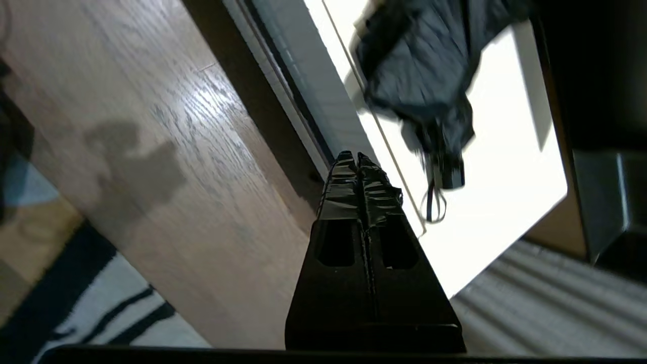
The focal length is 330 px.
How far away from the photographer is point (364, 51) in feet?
1.141

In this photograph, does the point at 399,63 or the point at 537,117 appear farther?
the point at 537,117

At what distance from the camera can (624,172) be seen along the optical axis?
2.119 feet

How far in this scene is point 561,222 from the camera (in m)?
0.682

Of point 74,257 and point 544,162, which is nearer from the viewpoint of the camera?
point 544,162

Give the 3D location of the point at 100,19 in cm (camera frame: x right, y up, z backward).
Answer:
(-41.5, 30.4, -60.1)

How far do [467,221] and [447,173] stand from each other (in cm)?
12.7

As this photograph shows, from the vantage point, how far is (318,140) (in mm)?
531

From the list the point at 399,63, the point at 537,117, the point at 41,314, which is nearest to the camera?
the point at 399,63

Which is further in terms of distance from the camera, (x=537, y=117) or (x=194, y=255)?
(x=194, y=255)

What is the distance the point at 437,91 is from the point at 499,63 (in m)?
0.191

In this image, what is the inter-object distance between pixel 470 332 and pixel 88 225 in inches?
32.66

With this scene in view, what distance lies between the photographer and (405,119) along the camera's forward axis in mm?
379

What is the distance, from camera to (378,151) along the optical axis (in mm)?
405

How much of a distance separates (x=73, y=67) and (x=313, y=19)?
1.710 feet

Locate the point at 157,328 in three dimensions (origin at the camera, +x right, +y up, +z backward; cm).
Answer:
(-37.6, -33.1, -73.5)

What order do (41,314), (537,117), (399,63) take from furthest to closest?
(41,314)
(537,117)
(399,63)

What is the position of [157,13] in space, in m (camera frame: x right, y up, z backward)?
(-0.325, 0.331, -0.634)

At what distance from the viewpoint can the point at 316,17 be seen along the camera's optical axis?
1.126ft

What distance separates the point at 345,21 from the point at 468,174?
271mm

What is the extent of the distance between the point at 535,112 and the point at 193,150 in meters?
0.644

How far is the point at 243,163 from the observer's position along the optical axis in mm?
752

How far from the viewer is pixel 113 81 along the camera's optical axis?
627 mm
